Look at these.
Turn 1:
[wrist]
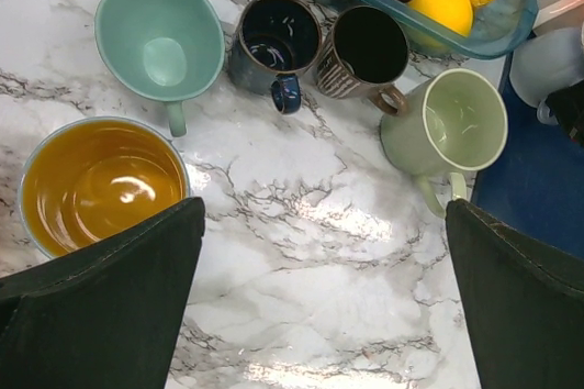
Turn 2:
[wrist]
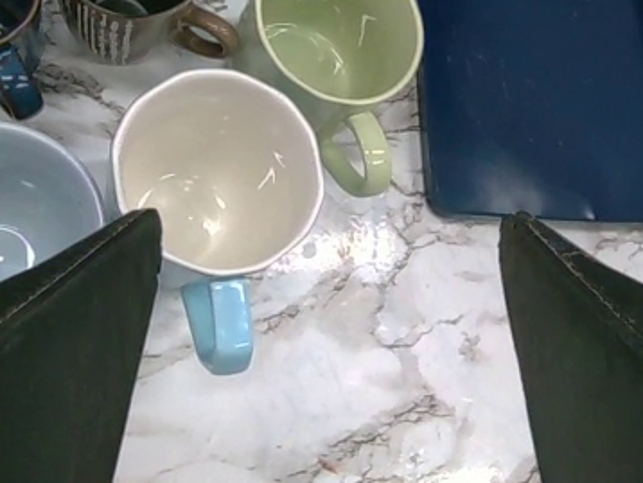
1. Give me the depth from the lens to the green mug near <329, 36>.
419 millimetres
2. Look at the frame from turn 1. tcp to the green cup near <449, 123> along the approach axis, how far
225 millimetres
